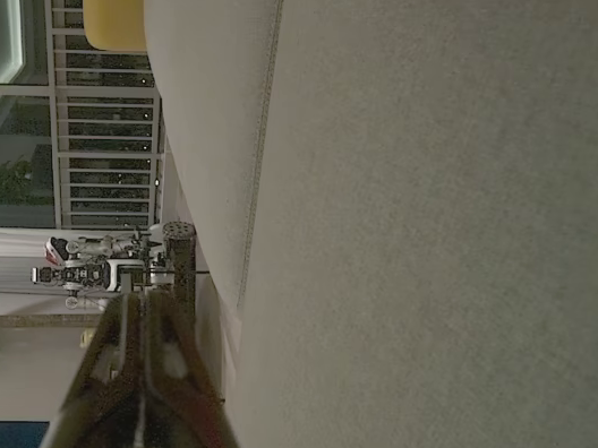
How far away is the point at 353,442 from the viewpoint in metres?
0.278

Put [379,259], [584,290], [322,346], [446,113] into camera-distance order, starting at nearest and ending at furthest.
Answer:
[584,290]
[446,113]
[379,259]
[322,346]

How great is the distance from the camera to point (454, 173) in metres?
0.218

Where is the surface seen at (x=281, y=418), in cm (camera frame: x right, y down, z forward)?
(-1.0, 12.4, 36.0)

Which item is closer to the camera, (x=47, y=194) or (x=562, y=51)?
(x=562, y=51)

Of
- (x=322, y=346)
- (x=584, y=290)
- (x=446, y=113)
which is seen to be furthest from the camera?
(x=322, y=346)

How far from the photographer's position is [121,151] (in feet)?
13.750

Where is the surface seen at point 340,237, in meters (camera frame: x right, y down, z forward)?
(0.019, 0.007, 0.294)

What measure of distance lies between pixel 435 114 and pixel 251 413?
28.2cm

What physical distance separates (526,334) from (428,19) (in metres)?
0.117

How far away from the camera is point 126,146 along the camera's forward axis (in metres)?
4.186

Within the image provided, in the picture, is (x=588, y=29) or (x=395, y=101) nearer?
(x=588, y=29)

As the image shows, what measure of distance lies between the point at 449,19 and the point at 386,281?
0.103m

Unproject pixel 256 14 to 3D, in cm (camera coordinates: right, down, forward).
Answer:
(-4.8, -23.0, 63.6)

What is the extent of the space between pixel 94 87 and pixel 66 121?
1.112ft

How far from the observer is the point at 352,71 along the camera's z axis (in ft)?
0.926

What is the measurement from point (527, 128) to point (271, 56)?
0.471 metres

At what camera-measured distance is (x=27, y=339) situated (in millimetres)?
3610

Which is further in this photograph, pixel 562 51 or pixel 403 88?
pixel 403 88

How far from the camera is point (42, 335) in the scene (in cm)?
368.0

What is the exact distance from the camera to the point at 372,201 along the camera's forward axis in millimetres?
266

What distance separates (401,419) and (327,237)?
99 millimetres

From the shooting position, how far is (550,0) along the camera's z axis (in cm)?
18.2
